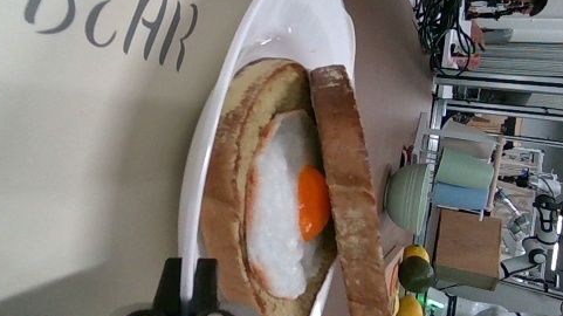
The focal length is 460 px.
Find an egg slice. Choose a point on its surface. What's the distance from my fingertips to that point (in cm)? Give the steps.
Where the fingertips would meet: pixel (190, 285), depth ≈ 16.4 cm
Egg slice: pixel (287, 197), depth ≈ 19.7 cm
Forward = object depth − fingertip depth = 19.7 − 16.4 = 3.3 cm
Right of the fingertips ≈ 4.0 cm
Down from the fingertips ≈ -2.6 cm
Straight-line distance = √(forward² + right² + down²) = √(3.3² + 4.0² + (-2.6)²) = 5.8 cm
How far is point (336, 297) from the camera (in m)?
0.431
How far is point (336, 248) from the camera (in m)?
0.225
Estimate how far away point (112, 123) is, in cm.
15.7
